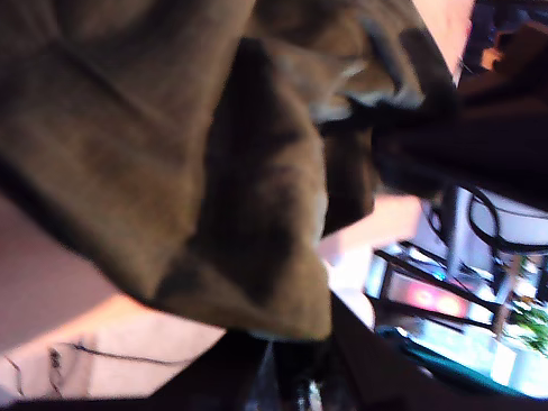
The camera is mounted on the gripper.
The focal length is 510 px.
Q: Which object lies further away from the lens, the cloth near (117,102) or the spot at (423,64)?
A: spot at (423,64)
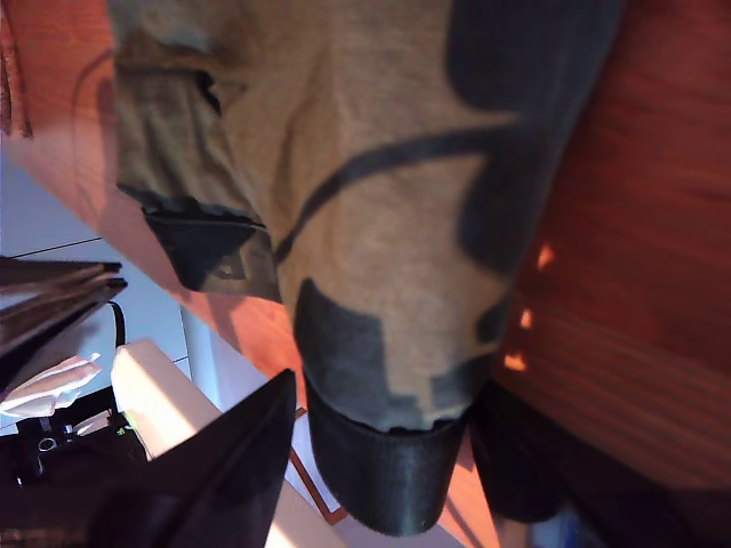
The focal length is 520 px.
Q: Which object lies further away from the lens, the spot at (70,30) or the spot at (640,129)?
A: spot at (70,30)
